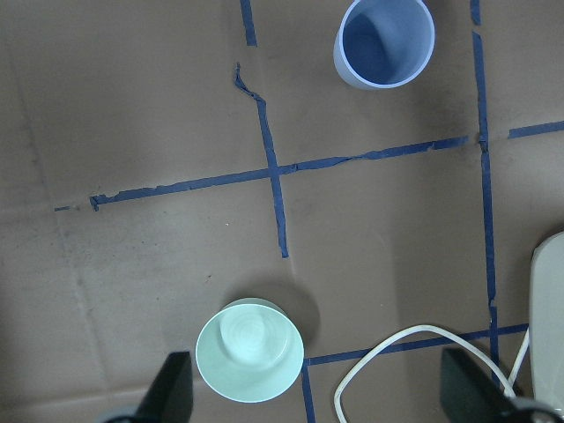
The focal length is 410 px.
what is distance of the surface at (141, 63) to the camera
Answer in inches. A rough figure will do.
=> 17 in
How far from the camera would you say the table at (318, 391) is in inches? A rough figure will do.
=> 20 in
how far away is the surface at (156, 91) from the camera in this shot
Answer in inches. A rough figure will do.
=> 17 in
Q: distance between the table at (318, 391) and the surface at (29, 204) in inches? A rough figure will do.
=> 16 in
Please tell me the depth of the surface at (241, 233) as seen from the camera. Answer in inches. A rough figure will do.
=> 18 in
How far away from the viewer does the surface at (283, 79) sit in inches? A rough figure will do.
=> 17 in
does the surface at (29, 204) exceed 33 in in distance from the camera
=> no
